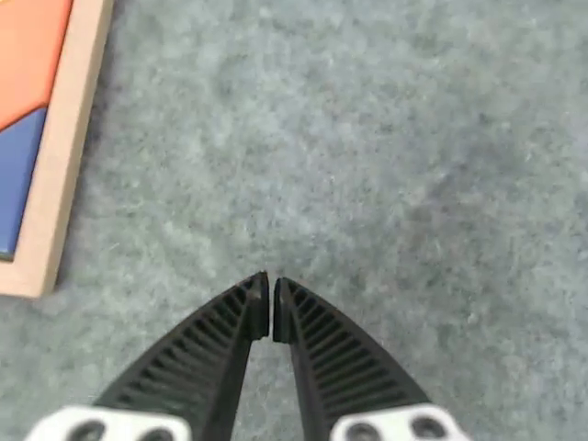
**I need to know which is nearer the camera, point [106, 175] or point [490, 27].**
point [106, 175]

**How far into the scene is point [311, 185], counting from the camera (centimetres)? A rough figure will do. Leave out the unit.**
15

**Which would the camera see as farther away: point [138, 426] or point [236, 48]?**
point [236, 48]

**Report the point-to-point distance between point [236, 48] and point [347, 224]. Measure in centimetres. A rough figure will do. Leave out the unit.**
8

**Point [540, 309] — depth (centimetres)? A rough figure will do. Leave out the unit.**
16

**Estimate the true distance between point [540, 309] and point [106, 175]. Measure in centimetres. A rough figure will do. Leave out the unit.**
16

